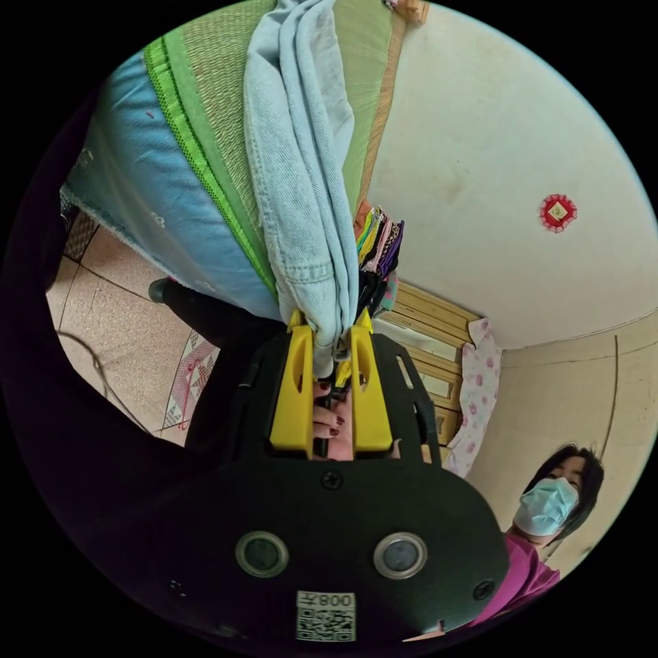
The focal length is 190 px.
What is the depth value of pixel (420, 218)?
Approximately 66.7 inches.
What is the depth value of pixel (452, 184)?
Approximately 46.6 inches.
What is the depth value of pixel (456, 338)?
Approximately 113.1 inches.
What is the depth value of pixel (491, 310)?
Approximately 98.1 inches.
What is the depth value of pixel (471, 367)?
Approximately 106.8 inches.
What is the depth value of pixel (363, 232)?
Approximately 55.5 inches.
